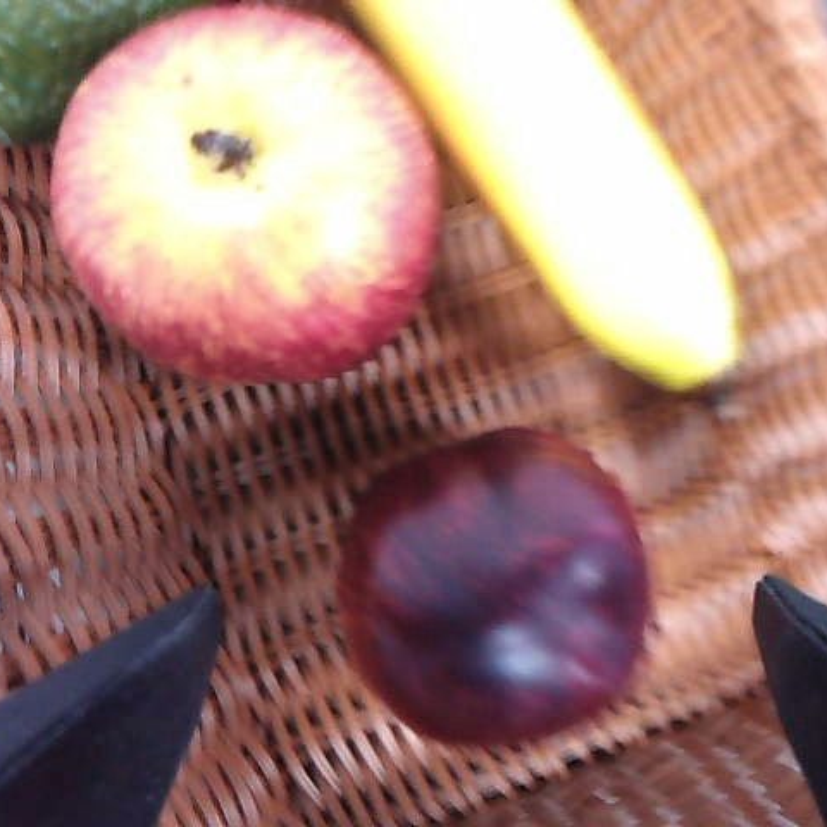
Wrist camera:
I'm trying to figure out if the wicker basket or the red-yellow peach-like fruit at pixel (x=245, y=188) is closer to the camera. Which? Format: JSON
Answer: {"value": "red-yellow peach-like fruit"}
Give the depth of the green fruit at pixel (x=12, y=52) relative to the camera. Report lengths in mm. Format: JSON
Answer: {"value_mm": 150}
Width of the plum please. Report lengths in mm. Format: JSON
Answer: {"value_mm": 56}
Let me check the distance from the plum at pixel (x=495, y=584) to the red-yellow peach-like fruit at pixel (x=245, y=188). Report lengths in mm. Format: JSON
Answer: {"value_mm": 75}
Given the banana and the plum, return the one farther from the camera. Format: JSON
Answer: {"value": "banana"}
